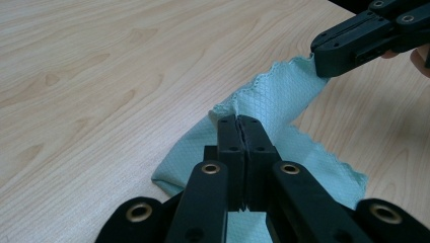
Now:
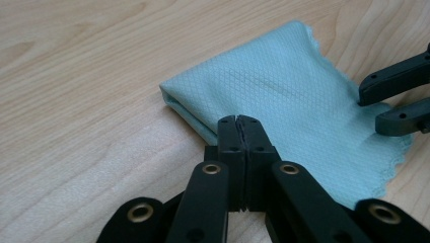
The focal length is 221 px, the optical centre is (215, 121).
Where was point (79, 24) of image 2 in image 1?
[80, 119]
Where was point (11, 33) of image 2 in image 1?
[22, 138]
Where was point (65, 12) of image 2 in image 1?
[66, 109]
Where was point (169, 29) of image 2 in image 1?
[158, 113]
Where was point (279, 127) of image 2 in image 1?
hidden
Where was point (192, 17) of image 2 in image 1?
[175, 98]
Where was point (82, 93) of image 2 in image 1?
[90, 187]
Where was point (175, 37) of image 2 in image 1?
[164, 120]
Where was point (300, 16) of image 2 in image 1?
hidden
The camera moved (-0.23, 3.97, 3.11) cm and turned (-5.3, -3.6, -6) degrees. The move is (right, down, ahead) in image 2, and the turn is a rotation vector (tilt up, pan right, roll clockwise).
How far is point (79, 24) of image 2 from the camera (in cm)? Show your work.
In image 1: (80, 119)
Lens distortion: small
Corrected for the turn = (80, 119) rotated by (5.3, 3.6, 6) degrees = (99, 86)
Shift in y = 86 - 24 = 62 px
Pixels from centre = 86 - 121 = -35 px
Depth = (focal length · move down - pixels from centre · move ahead) / shift = (221 · 3.97 - (-35) · 3.11) / 62 = (877.37 - (-108.85)) / 62 = 986.22 / 62 = 15.9 cm
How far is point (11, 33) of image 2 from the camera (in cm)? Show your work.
In image 1: (22, 138)
Lens distortion: small
Corrected for the turn = (22, 138) rotated by (5.3, 3.6, 6) degrees = (45, 99)
Shift in y = 99 - 33 = 66 px
Pixels from centre = 99 - 121 = -22 px
Depth = (focal length · move down - pixels from centre · move ahead) / shift = (221 · 3.97 - (-22) · 3.11) / 66 = (877.37 - (-68.42)) / 66 = 945.79 / 66 = 14.3 cm
